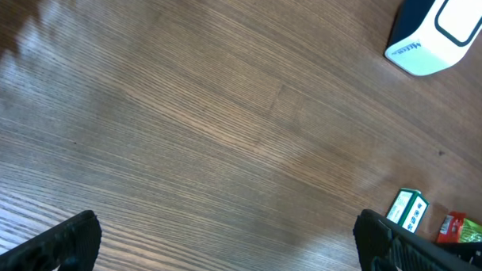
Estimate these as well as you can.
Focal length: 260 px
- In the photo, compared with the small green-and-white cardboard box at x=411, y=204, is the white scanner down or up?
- Up
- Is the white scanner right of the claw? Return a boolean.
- True
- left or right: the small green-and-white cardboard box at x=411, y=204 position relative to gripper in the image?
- Right
